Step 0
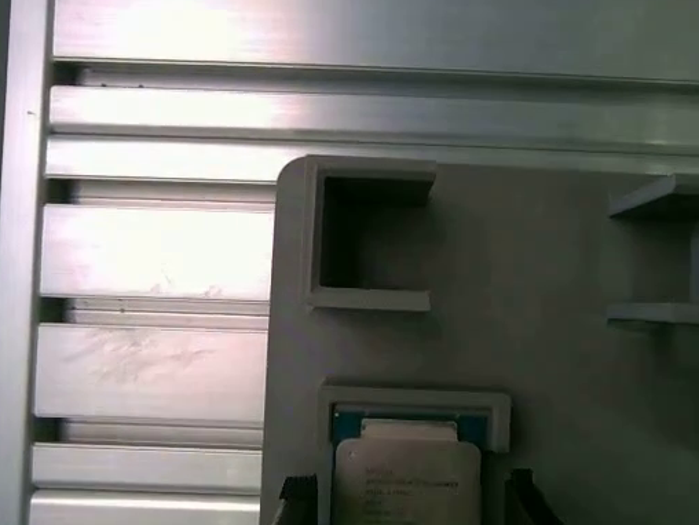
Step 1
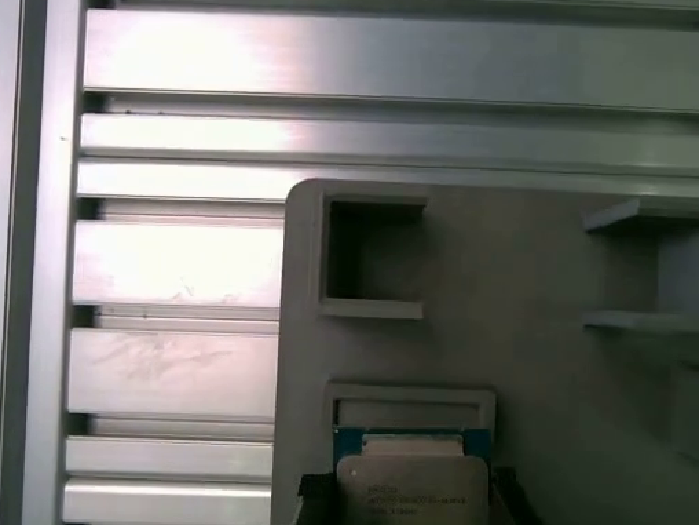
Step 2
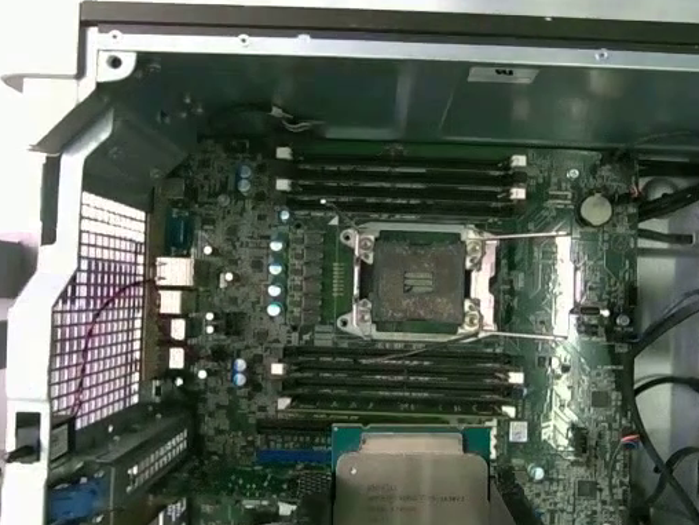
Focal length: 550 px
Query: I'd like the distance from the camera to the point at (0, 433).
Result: about 37.5 cm
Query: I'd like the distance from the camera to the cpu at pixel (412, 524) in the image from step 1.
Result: about 14.7 cm
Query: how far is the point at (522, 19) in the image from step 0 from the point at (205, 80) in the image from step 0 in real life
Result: about 11.0 cm
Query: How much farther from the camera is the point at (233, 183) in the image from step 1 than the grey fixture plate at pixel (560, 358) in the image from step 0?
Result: 3.6 cm
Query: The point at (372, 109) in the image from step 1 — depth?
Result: about 20.7 cm
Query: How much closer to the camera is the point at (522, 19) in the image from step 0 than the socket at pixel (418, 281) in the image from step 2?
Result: 16.7 cm
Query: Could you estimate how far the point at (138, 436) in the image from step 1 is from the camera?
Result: about 20.4 cm
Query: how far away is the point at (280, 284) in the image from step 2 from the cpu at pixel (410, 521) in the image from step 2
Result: about 22.3 cm
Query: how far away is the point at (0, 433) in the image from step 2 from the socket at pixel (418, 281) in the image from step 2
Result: about 30.0 cm
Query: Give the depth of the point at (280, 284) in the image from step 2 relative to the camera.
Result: about 35.4 cm
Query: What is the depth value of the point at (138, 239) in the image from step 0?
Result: about 18.7 cm
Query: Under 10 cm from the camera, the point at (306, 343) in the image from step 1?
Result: no
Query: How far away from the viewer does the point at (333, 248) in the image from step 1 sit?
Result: about 17.5 cm
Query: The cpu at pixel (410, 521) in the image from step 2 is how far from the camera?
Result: about 14.8 cm
